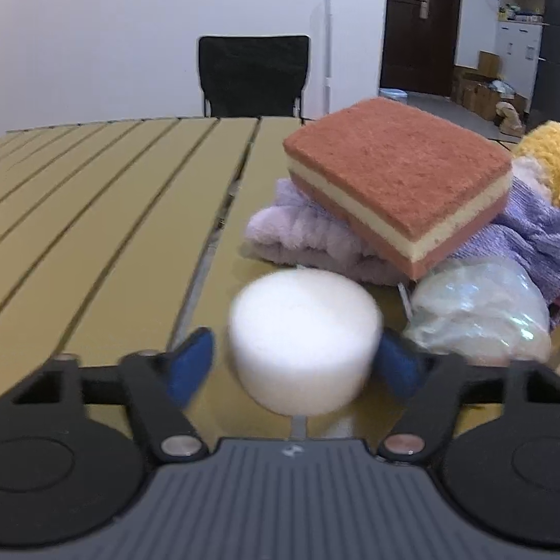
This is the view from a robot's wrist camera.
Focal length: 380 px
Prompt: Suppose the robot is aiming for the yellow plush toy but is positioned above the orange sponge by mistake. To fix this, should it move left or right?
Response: right

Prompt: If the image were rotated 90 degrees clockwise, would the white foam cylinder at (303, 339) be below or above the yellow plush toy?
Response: above

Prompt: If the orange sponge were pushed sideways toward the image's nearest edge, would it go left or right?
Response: right

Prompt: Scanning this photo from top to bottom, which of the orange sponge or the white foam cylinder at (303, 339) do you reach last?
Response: the white foam cylinder

